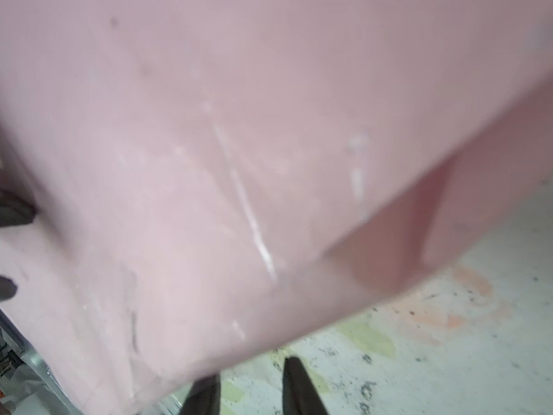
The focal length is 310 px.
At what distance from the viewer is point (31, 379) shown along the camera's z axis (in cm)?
81.9

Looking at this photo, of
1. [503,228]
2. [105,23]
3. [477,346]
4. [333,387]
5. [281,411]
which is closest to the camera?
[105,23]

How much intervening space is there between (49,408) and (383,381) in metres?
1.034

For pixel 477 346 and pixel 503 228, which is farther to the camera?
pixel 477 346

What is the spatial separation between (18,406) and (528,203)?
1110 mm

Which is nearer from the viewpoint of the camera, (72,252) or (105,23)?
(105,23)

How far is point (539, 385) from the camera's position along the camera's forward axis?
120mm

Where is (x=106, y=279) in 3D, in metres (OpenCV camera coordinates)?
(-0.039, 0.016, 0.068)

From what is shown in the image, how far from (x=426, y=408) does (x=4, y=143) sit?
18.6cm

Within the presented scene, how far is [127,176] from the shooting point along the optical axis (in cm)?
4.5

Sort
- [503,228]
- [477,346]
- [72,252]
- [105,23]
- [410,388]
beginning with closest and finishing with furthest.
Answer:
1. [105,23]
2. [72,252]
3. [503,228]
4. [477,346]
5. [410,388]

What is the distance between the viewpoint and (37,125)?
0.052 m

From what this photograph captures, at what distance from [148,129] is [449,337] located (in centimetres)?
13.4

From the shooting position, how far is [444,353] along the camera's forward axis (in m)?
0.133

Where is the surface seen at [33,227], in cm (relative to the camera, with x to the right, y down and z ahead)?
(-6.9, 0.5, 8.2)

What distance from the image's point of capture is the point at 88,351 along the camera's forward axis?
0.332ft

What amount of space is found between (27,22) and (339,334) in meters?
0.156

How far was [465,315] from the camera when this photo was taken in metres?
0.121

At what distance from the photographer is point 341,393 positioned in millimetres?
175

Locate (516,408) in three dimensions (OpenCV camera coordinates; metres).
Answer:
(0.092, 0.072, 0.129)

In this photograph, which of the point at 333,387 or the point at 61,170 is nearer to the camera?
the point at 61,170

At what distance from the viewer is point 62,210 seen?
0.065 m

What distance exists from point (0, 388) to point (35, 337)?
3.198 feet
